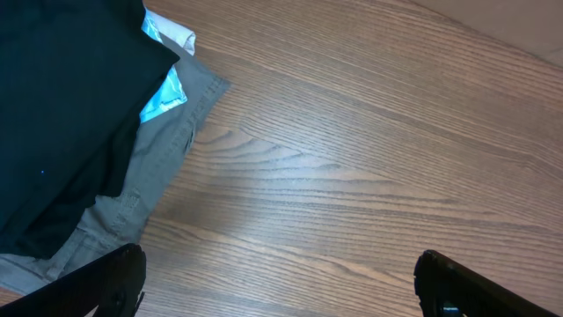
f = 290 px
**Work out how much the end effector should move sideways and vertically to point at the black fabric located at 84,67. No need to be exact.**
Move the gripper 147 millimetres left and 41 millimetres up.

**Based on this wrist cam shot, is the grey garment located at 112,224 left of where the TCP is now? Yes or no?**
Yes.

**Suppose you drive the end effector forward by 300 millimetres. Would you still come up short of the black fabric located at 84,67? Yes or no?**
No.

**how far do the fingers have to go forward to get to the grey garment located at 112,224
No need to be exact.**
Close to 141 millimetres.

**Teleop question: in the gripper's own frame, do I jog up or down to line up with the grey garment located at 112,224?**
To aim directly at the grey garment located at 112,224, the end effector must shift, in its own frame, down.

